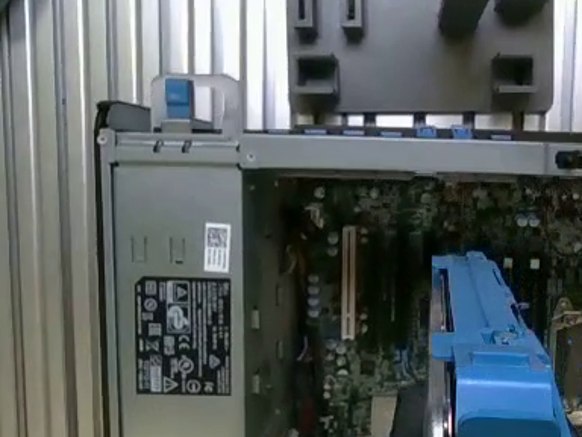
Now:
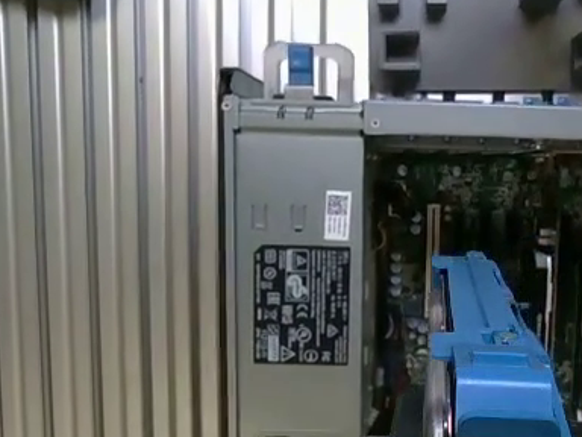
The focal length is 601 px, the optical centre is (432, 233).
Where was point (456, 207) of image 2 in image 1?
[374, 228]
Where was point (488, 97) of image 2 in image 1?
[409, 119]
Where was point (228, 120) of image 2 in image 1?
[104, 154]
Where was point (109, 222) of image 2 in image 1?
[32, 243]
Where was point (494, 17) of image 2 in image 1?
[414, 38]
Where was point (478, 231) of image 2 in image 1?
[395, 252]
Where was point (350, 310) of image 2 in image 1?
[232, 340]
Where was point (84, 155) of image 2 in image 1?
[5, 176]
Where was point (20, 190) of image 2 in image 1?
out of view
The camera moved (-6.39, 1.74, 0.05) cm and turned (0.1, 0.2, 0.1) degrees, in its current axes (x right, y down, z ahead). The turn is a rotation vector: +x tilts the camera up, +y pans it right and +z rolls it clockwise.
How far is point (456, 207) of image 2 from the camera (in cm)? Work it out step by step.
Same point in image 1: (374, 228)
Lens distortion: small
With the camera's turn undone = (374, 228) rotated by (-0.1, -0.2, -0.1) degrees = (372, 229)
Parallax in x = 372 - 456 = -84 px
Pixels from centre = 372 - 432 = -60 px
Depth = (focal length · move right - pixels from centre · move ahead) / parallax = (601 · (-6.39) - (-60) · 0.05) / (-84) = (-3840.39 - (-3)) / (-84) = -3837.39 / (-84) = 45.7 cm
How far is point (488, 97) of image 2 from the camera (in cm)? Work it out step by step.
Same point in image 1: (409, 119)
Lens distortion: small
With the camera's turn undone = (409, 119) rotated by (-0.1, -0.2, -0.1) degrees = (407, 120)
Parallax in x = 407 - 488 = -81 px
Pixels from centre = 407 - 432 = -25 px
Depth = (focal length · move right - pixels from centre · move ahead) / parallax = (601 · (-6.39) - (-25) · 0.05) / (-81) = (-3840.39 - (-1.25)) / (-81) = -3839.14 / (-81) = 47.4 cm
